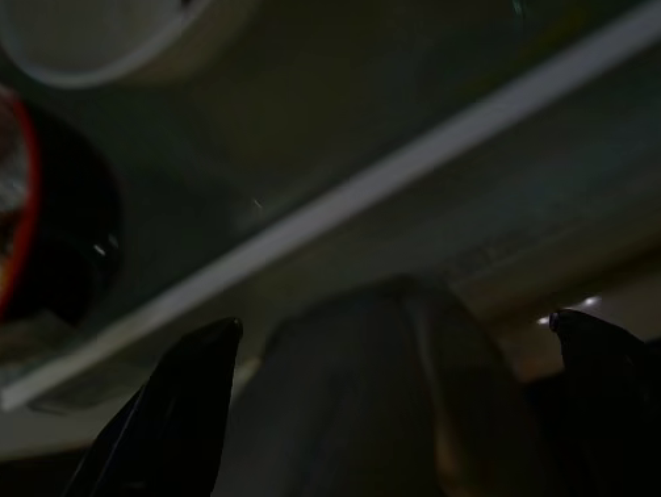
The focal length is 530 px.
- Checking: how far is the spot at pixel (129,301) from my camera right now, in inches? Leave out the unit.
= 9.7
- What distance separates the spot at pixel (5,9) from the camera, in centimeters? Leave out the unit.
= 25.1
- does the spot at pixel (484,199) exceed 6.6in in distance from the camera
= yes
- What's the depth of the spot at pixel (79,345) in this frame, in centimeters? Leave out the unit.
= 25.2
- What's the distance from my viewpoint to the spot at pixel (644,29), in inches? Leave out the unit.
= 6.1
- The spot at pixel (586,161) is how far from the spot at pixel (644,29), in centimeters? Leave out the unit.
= 7.9
